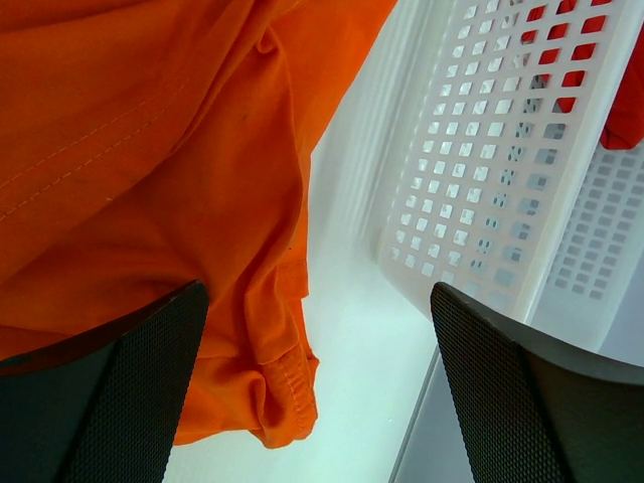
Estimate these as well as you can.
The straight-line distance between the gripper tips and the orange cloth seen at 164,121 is 7.7 cm.
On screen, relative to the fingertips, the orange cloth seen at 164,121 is higher.
